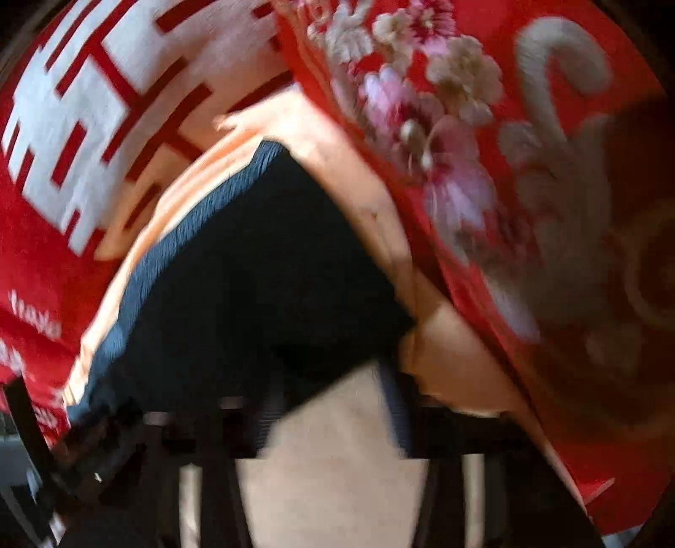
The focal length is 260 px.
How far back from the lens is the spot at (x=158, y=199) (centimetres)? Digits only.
22.2

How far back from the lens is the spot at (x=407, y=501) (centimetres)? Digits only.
9.9

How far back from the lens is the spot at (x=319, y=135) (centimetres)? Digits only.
13.9

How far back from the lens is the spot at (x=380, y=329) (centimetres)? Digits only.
10.7

